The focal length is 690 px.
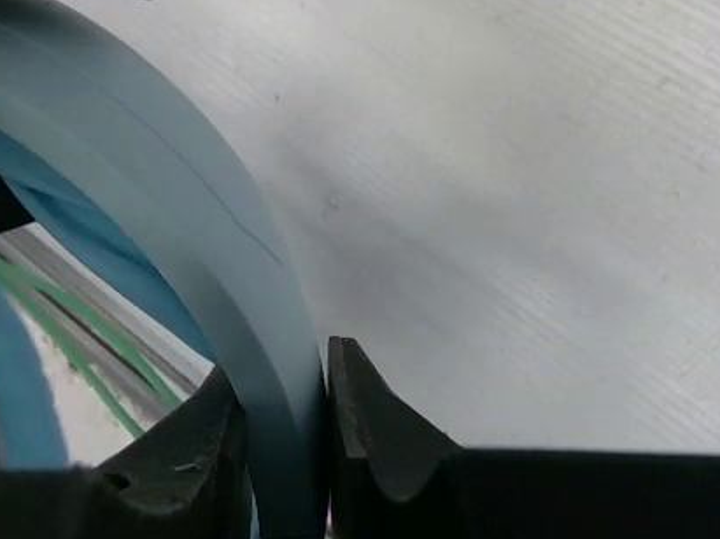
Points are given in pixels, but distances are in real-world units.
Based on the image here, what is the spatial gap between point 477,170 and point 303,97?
0.271 feet

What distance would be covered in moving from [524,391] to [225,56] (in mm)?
199

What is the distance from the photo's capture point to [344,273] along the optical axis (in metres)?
0.32

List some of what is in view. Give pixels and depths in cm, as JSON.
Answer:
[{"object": "headband", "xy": [183, 149], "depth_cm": 10.2}]

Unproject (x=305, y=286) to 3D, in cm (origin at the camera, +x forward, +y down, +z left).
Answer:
(32.2, 0.8, 2.6)

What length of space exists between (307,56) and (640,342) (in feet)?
0.59

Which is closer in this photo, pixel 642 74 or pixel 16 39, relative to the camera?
pixel 16 39

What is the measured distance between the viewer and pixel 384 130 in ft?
0.96

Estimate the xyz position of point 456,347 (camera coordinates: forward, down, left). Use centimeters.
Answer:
(30.6, 3.4, -4.1)

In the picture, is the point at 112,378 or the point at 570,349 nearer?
the point at 570,349

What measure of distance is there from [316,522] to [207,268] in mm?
44

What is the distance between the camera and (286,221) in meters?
0.32

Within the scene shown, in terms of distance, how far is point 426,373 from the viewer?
0.31m

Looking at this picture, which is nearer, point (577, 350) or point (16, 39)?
point (16, 39)

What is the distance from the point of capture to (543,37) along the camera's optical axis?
0.27 metres

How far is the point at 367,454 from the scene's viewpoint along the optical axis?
82 millimetres

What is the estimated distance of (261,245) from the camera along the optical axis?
0.11 metres

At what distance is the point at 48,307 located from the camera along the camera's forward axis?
37.6cm
